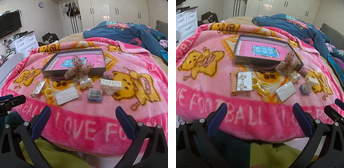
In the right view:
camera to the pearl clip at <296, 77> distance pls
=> 26.6 cm.
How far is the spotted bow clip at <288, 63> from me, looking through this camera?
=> 27.5 cm.
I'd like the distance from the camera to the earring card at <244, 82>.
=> 21.3 cm.
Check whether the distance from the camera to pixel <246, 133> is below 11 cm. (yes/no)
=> No.
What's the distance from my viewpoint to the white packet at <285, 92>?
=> 23.2 cm.
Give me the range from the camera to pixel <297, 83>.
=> 28.5 cm.
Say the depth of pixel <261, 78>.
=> 26.0 cm.
